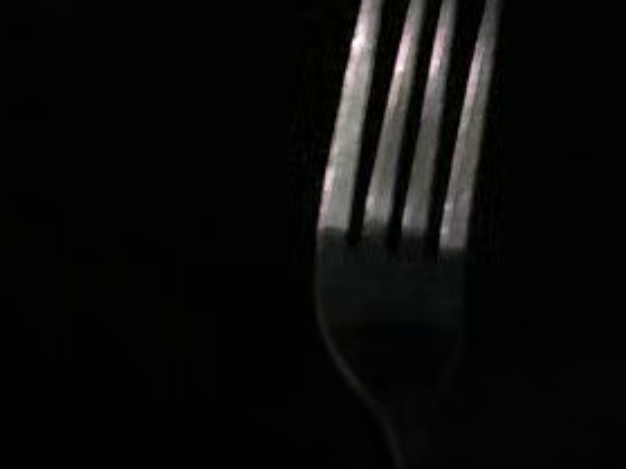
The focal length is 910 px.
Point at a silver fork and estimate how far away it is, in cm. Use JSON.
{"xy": [389, 270], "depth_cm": 11.2}
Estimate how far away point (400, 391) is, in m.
0.11
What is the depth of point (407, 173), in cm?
11.6
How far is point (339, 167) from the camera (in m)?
0.12
